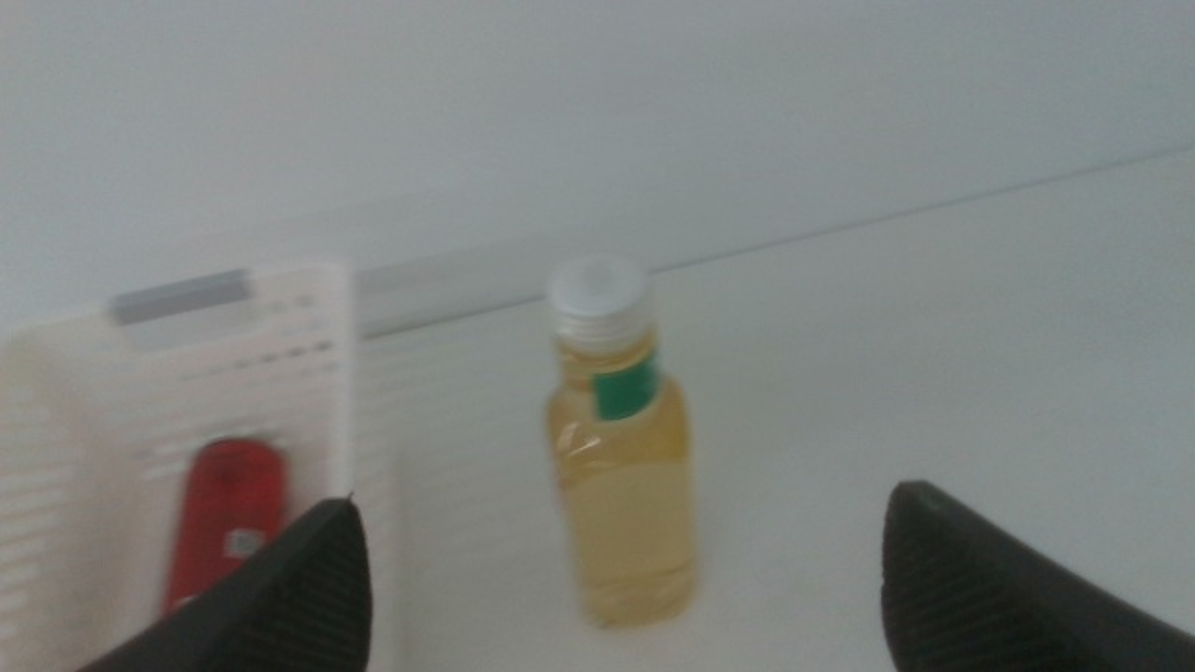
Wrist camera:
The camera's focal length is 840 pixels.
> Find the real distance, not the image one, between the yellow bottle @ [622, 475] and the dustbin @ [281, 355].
240 mm
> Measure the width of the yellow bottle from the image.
58 mm
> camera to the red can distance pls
449 mm
